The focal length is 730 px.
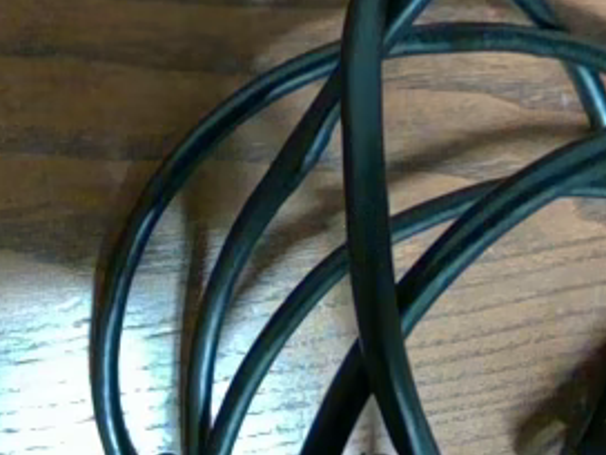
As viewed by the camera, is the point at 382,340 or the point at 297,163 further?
the point at 297,163

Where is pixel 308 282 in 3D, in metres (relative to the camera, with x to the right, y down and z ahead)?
(0.001, 0.010, 0.126)

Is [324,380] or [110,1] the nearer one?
[110,1]

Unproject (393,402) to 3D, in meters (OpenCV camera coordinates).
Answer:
(0.011, 0.021, 0.085)

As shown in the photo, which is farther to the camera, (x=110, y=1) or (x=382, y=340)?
(x=110, y=1)

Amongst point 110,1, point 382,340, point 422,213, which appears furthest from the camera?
point 422,213

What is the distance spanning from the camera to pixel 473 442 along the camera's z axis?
0.511ft

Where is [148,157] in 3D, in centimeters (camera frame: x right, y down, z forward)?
(-2.5, -1.1, 11.6)

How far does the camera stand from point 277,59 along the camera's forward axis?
11.9cm

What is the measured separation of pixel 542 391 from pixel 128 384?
8.9 centimetres

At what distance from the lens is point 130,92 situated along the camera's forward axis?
4.41 inches

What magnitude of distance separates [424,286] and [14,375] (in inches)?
2.70

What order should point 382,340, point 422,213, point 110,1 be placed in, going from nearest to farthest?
point 382,340 < point 110,1 < point 422,213

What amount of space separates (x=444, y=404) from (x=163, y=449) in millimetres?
58

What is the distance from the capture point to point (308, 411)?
139 millimetres

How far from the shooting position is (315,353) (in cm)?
13.6

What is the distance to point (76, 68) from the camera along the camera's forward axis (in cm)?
10.8

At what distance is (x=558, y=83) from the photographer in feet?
0.46

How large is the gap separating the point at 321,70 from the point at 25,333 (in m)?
0.07

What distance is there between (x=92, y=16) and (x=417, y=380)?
0.299 ft

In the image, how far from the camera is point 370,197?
8.5 cm

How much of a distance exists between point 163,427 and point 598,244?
0.313 ft

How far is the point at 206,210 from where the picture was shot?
12.1cm
